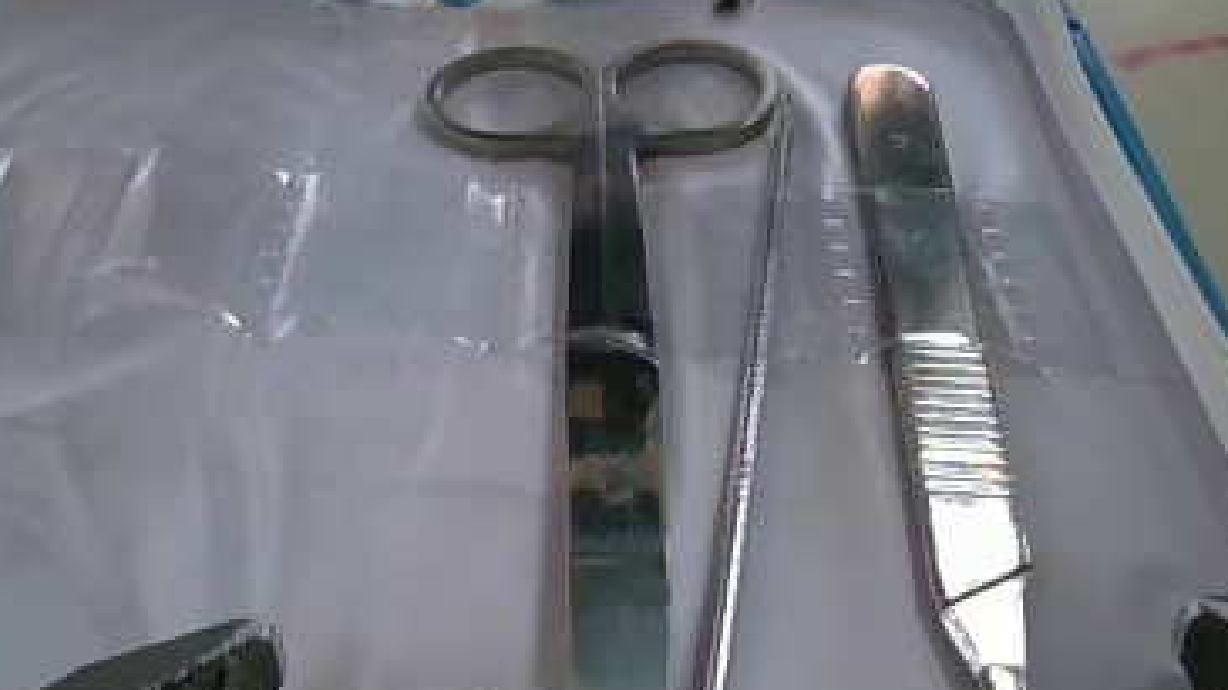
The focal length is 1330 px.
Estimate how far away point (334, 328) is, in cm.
14.5
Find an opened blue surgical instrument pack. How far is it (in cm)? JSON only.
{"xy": [139, 425], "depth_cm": 13.3}
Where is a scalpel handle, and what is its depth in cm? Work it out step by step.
Pixel: (943, 462)
Edges: (912, 516), (1015, 495)
Size in pixels = sqrt((1015 - 912)^2 + (516 - 495)^2) = 105 px
Actual size ≈ 1.0 cm
Depth = focal length * actual size / size in pixels = 1330 * 1.0 / 105 = 12.7 cm
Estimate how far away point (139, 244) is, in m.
0.16
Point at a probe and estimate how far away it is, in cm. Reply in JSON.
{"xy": [725, 530], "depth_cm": 12.3}
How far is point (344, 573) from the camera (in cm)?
12.0
